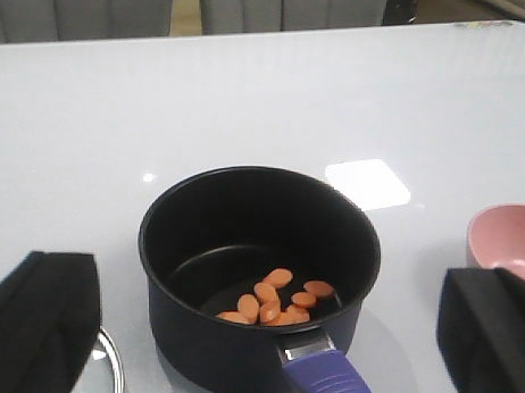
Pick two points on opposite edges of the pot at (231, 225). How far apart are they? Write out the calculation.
Actual size ≈ 14.6 cm
Edges: (155, 337), (360, 309)
Apparent size = √((360 − 155)² + (337 − 309)²) = 207 px
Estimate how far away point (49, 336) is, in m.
0.08
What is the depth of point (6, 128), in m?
0.63
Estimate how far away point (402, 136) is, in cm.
70.5
